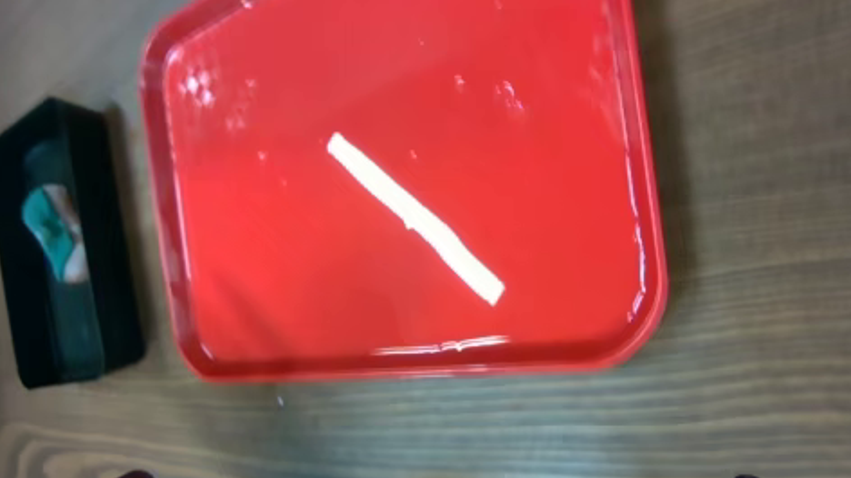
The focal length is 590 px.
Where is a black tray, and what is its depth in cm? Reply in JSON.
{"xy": [76, 332], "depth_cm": 61.5}
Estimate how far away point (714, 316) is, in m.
0.288
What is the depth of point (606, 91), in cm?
30.4
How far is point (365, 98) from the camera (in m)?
0.388
